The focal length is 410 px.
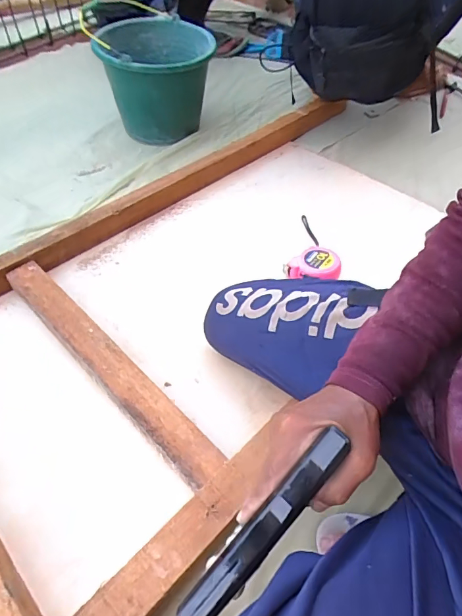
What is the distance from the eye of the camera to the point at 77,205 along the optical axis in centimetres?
97.6

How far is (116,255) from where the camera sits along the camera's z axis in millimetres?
830

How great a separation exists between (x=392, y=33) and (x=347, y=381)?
2.996 ft

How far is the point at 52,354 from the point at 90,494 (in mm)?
253

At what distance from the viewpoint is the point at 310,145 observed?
112.4cm

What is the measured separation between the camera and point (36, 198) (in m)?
0.958

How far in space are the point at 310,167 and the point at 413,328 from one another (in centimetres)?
80.1

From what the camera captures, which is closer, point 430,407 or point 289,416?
point 289,416

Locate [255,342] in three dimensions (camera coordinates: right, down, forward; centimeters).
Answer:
(3.3, 4.7, 55.5)

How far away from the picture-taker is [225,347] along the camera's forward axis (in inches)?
23.81

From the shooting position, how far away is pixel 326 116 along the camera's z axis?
3.852 ft

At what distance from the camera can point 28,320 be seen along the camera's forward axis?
730 millimetres

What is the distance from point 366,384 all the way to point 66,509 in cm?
42.5

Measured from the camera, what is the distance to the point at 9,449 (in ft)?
1.904

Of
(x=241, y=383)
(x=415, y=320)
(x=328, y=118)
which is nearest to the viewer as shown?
(x=415, y=320)

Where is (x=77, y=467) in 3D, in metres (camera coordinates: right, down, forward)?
(-0.218, 0.226, 0.583)

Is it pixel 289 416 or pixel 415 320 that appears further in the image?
pixel 415 320

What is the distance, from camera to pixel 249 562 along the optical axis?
0.953ft

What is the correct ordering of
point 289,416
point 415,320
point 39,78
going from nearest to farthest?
point 289,416, point 415,320, point 39,78

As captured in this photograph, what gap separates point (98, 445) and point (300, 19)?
1.099m

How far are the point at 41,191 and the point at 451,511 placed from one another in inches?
39.29

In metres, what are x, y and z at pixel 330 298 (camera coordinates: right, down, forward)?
(0.124, -0.012, 0.517)

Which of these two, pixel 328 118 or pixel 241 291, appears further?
pixel 328 118
